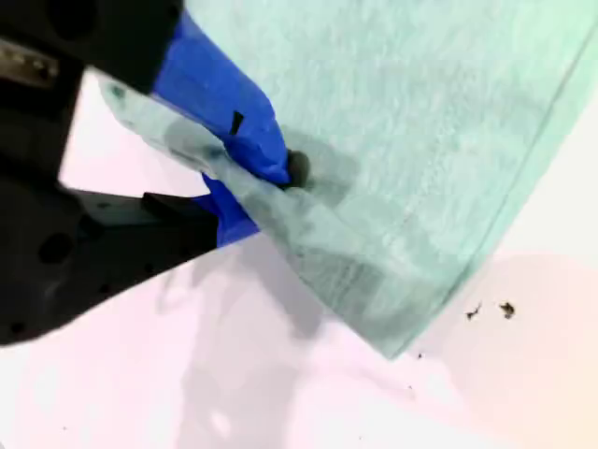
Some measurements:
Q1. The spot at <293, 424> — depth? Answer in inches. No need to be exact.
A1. It's about 5 inches away.

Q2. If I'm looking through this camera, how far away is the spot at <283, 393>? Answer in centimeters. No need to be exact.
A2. I'd estimate 12 centimeters.

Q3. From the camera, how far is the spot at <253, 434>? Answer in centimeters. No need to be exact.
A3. The depth is 12 centimeters.

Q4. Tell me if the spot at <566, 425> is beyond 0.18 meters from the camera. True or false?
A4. false

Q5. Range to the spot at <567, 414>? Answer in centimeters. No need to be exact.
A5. Estimated at 9 centimeters.

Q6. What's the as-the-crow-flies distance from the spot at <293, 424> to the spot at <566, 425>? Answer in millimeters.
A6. Around 70 millimeters, point to point.

